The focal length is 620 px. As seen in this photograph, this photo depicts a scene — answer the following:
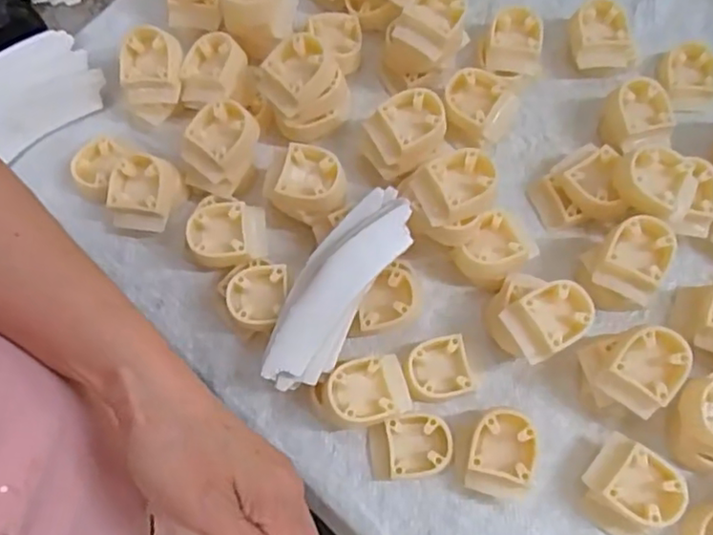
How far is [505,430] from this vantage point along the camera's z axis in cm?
45.3

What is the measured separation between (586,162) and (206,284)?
0.332m

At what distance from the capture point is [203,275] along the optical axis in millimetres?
523

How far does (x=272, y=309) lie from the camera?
472 millimetres

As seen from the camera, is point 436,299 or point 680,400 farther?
point 436,299

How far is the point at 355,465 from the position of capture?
18.76 inches

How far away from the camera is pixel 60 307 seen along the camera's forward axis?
0.873ft

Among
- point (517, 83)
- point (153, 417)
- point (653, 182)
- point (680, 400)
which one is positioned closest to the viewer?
point (153, 417)

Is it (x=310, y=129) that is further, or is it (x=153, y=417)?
(x=310, y=129)

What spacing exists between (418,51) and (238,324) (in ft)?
0.877

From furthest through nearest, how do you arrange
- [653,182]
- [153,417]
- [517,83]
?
[517,83] > [653,182] > [153,417]

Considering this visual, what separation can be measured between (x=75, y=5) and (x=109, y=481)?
19.70 inches

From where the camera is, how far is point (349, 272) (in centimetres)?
46.1

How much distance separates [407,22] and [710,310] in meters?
0.333

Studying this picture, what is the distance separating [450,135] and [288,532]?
0.376 meters

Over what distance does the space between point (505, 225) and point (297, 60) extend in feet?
0.705

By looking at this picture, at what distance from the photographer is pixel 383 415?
0.456m

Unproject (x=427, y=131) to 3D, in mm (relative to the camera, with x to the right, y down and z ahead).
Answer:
(57, -110, 506)

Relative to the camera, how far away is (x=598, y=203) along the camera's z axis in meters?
0.502

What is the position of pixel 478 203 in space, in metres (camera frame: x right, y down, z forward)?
(0.090, -0.048, 0.461)

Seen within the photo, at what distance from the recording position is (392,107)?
505mm

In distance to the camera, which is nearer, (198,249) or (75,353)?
(75,353)

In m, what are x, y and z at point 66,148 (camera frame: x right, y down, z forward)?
(-0.259, -0.106, 0.562)
